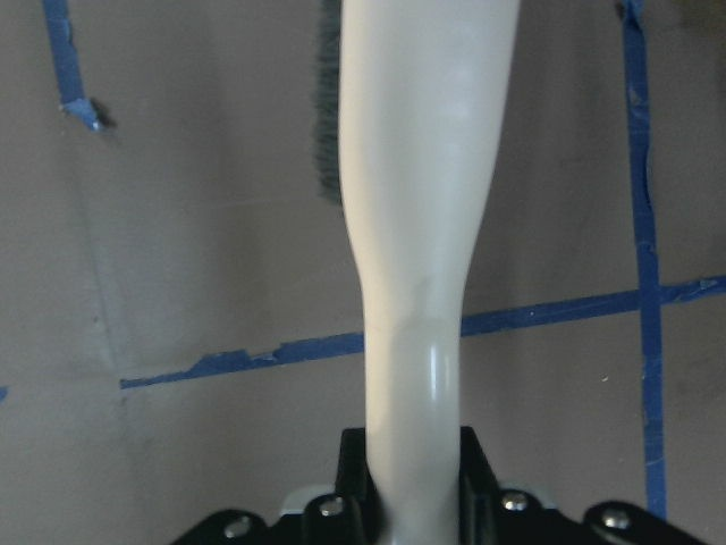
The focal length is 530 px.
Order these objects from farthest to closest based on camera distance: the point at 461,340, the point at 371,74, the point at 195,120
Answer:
the point at 461,340
the point at 195,120
the point at 371,74

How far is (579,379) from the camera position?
0.252 metres

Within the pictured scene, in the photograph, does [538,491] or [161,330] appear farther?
[538,491]

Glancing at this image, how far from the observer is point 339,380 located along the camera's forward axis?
0.248 m

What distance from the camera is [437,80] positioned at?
11.8 cm

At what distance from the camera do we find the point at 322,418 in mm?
250

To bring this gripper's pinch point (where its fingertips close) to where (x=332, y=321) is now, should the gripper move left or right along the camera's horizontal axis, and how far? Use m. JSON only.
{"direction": "left", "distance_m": 0.028}

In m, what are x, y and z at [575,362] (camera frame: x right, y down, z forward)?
(0.100, 0.042, 0.251)

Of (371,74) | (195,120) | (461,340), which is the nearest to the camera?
(371,74)

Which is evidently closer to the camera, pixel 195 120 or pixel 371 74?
pixel 371 74

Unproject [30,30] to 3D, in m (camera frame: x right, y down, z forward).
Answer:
(-0.139, -0.101, 0.217)

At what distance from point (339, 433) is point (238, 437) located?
0.048m

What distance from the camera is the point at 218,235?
0.234 m

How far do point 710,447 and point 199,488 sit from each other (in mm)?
253

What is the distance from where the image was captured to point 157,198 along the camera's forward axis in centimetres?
23.1

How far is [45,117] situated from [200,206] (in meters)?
0.073

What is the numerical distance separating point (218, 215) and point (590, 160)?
0.550 ft

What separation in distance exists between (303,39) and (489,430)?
0.198 m

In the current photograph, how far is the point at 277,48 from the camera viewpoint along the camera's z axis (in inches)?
8.76

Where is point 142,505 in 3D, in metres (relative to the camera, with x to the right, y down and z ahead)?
(-0.108, 0.112, 0.253)

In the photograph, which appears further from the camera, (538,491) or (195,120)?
(538,491)

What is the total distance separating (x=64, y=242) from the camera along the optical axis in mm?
232

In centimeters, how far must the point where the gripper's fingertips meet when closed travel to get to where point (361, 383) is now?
9.0

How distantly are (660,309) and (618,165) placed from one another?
0.234ft

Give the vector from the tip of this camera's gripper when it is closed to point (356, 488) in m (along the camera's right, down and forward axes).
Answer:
(-0.015, -0.007, -0.036)

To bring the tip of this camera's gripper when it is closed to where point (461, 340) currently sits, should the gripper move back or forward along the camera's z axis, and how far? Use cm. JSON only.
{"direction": "forward", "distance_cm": 8.7}

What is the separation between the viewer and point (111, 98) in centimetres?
22.3
